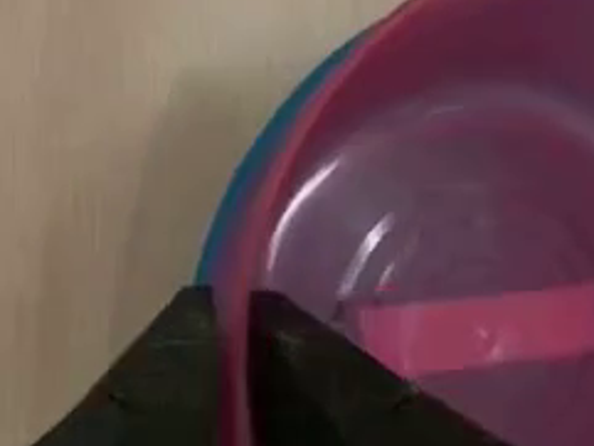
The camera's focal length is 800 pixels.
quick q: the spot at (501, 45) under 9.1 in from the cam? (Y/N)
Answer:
Y
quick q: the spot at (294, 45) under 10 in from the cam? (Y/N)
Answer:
Y
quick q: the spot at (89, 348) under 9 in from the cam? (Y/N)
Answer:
Y
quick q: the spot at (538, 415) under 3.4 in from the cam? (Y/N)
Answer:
N
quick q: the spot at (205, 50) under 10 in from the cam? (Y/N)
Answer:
Y
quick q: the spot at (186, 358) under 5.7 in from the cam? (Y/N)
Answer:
Y
